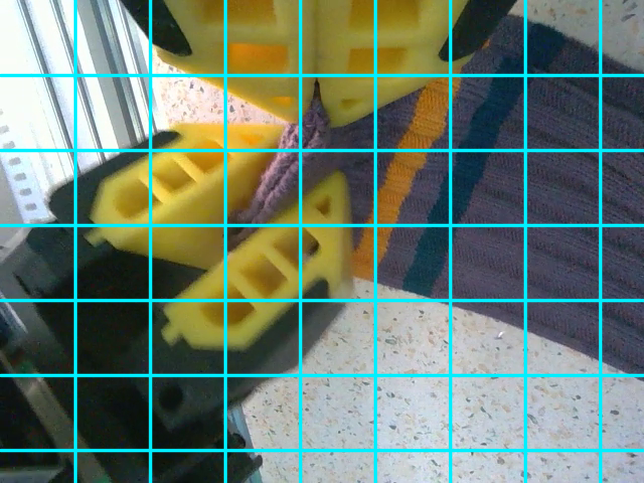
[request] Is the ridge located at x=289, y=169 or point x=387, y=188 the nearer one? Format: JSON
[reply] {"value": "ridge located at x=289, y=169"}
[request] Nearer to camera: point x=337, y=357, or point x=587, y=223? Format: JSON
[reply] {"value": "point x=587, y=223"}
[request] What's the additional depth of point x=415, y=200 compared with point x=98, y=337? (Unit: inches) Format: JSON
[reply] {"value_in": 2.0}
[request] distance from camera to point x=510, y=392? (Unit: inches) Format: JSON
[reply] {"value_in": 6.1}
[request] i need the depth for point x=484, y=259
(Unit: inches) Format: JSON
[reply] {"value_in": 5.7}
